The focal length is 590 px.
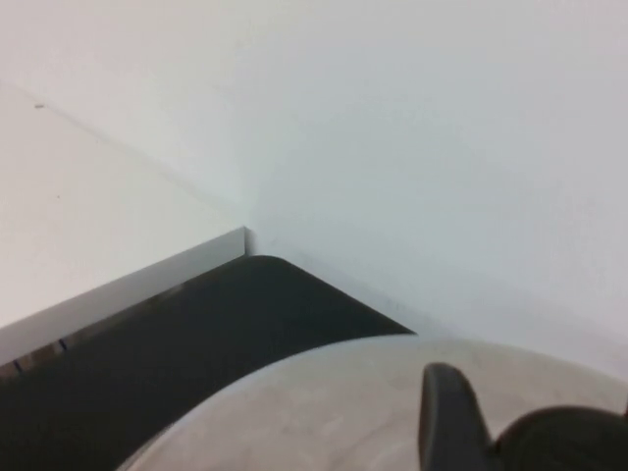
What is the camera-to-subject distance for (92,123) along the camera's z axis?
0.752m

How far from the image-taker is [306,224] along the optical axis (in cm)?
52.6

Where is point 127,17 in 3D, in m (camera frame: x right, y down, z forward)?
(-0.186, -0.233, 0.605)

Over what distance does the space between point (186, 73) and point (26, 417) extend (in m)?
0.343

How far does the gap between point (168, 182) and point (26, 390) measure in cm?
33.7

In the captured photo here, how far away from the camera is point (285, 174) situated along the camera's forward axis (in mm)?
521

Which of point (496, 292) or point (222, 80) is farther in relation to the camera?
point (222, 80)

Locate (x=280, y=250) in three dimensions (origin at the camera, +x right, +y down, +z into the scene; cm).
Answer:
(-3.1, 0.2, 57.1)

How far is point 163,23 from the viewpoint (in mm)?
565

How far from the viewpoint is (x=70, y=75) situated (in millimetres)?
740

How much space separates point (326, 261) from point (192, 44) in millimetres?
232

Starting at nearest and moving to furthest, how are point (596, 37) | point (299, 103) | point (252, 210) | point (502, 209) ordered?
point (596, 37) < point (502, 209) < point (299, 103) < point (252, 210)

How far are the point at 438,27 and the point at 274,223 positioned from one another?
250 mm

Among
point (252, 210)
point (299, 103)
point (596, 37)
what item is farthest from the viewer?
point (252, 210)

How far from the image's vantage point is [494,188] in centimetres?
37.9

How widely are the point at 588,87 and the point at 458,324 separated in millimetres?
192

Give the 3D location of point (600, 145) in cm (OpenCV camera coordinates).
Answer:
(15.6, -5.6, 32.6)

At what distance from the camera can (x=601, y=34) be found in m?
0.304

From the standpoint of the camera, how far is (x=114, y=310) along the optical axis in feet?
1.769

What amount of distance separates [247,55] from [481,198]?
9.22 inches

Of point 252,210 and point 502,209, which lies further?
point 252,210

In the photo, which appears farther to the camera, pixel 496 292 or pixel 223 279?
pixel 223 279

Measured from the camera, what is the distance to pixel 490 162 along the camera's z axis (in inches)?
14.77
